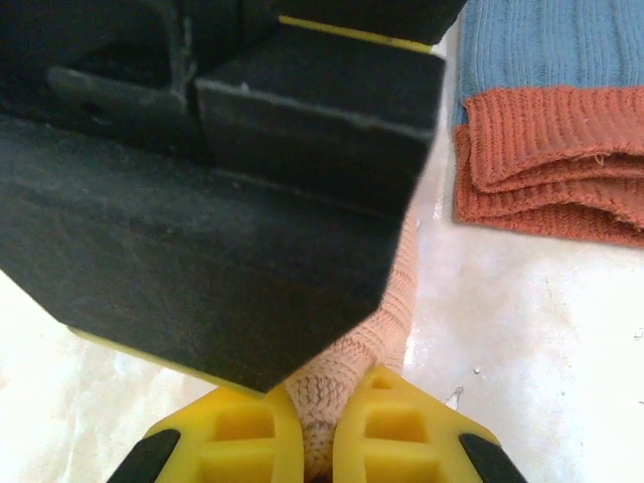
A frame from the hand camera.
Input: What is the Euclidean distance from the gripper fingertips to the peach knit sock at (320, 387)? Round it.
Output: I estimate 2 cm.
